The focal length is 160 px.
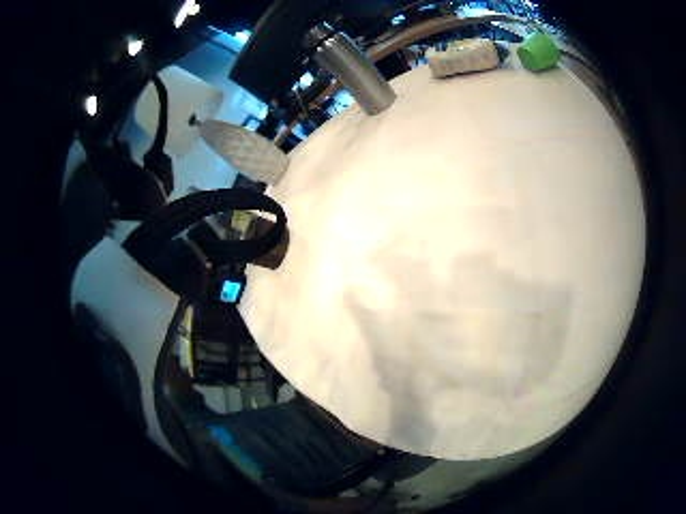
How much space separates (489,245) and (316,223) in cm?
28.4

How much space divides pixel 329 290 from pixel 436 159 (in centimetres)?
22.8

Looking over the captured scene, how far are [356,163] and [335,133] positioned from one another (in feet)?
0.749

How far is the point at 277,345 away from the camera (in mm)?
288

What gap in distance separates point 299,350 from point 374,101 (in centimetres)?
50.9

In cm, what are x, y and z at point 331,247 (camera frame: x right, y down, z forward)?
(-2.4, 2.1, 26.6)

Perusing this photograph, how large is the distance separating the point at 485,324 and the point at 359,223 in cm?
19.0

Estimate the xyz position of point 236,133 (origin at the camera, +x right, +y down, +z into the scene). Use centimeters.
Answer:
(-46.3, -42.6, 54.8)

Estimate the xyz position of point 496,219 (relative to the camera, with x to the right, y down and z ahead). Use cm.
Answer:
(13.2, -1.3, 11.3)

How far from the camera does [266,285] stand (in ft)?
1.357

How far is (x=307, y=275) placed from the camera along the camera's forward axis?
0.948ft

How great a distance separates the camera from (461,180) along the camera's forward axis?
5.74 inches

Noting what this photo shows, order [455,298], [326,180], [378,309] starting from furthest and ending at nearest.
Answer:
1. [326,180]
2. [378,309]
3. [455,298]

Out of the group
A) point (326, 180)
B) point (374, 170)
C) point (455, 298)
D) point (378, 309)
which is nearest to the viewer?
point (455, 298)

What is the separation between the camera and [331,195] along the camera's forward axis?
32.1 cm

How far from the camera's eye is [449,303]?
12.8 centimetres

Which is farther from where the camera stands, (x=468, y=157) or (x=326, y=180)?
(x=326, y=180)

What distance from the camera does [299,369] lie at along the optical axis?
0.223m

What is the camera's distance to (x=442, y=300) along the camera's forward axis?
0.434 feet

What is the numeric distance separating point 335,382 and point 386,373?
0.279ft

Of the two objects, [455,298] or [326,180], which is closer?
[455,298]

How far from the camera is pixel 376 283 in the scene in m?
0.186

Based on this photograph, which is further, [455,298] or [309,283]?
[309,283]
